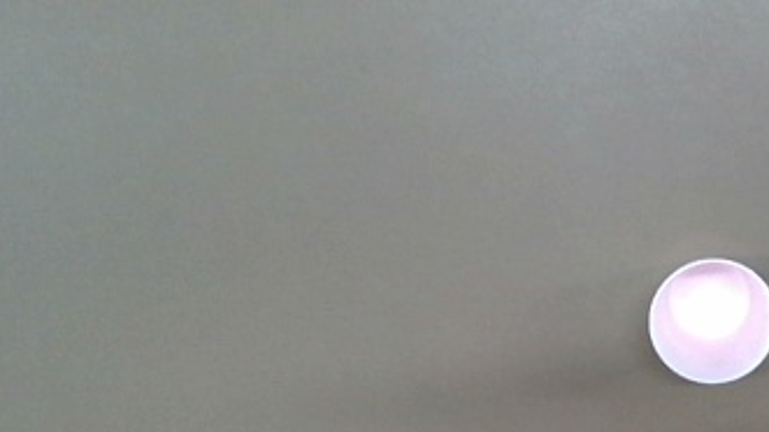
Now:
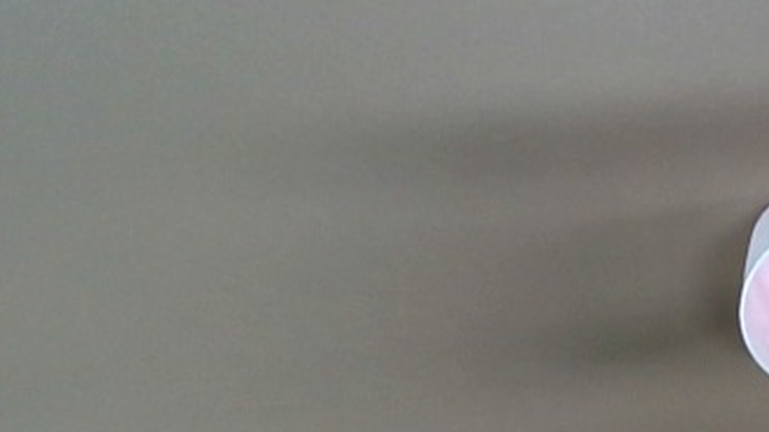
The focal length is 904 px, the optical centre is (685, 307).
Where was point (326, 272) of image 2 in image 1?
[371, 334]
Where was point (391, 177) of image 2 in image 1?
[417, 263]
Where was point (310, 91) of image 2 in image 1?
[364, 207]
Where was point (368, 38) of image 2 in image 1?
[403, 170]
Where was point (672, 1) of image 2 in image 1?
[602, 135]
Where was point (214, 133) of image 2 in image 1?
[299, 239]
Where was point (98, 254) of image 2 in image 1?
[213, 328]
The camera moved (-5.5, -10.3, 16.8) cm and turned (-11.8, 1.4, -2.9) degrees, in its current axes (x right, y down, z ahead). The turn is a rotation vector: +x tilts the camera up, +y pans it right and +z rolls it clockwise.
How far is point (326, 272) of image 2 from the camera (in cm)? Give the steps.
Same point in image 1: (371, 334)
Lens distortion: small
Without the rotation = (371, 334) rotated by (11.8, -1.4, 2.9) degrees = (344, 129)
Parallax in y = 129 - 272 = -143 px
Pixels from centre = 129 - 307 = -178 px
Depth = (focal length × move down - pixels from centre × move ahead) / parallax = (904 × (-10.3) - (-178) × 16.8) / (-143) = (-9311.2 - (-2990.4)) / (-143) = -6320.8 / (-143) = 44.2 cm
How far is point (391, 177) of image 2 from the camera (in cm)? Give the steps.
Same point in image 1: (417, 263)
Lens distortion: small
Without the rotation = (417, 263) rotated by (11.8, -1.4, 2.9) degrees = (391, 56)
Parallax in y = 56 - 177 = -121 px
Pixels from centre = 56 - 307 = -251 px
Depth = (focal length × move down - pixels from centre × move ahead) / parallax = (904 × (-10.3) - (-251) × 16.8) / (-121) = (-9311.2 - (-4216.8)) / (-121) = -5094.4 / (-121) = 42.1 cm
